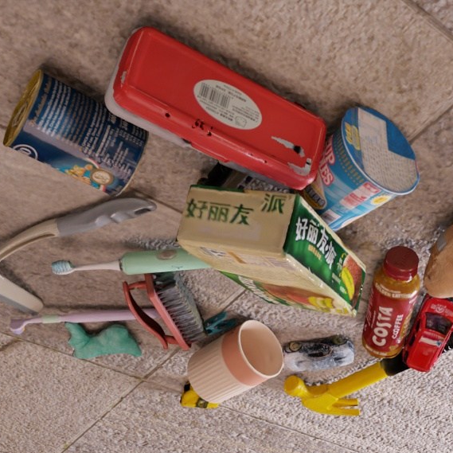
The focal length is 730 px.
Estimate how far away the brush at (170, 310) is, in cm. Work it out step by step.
Edge pixels: (154, 273), (184, 349)
Real size across the view ≈ 10.2 cm
Size in pixels = √((184 - 154)² + (349 - 273)²) = 82 px
Depth = focal length × real size / size in pixels = 730 × 10.2 / 82 = 90.8 cm
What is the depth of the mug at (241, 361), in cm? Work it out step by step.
Edge pixels: (190, 388), (280, 343)
Real size across the view ≈ 13.7 cm
Size in pixels = √((280 - 190)² + (388 - 343)²) = 101 px
Depth = focal length × real size / size in pixels = 730 × 13.7 / 101 = 99.0 cm
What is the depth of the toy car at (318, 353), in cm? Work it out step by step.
Edge pixels: (283, 359), (354, 348)
Real size across the view ≈ 10.0 cm
Size in pixels = √((354 - 283)² + (359 - 348)²) = 72 px
Depth = focal length × real size / size in pixels = 730 × 10.0 / 72 = 101.4 cm
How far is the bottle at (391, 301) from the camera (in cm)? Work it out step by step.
Edge pixels: (404, 246), (379, 358)
Real size across the view ≈ 14.4 cm
Size in pixels = √((404 - 379)² + (358 - 246)²) = 115 px
Depth = focal length × real size / size in pixels = 730 × 14.4 / 115 = 91.4 cm
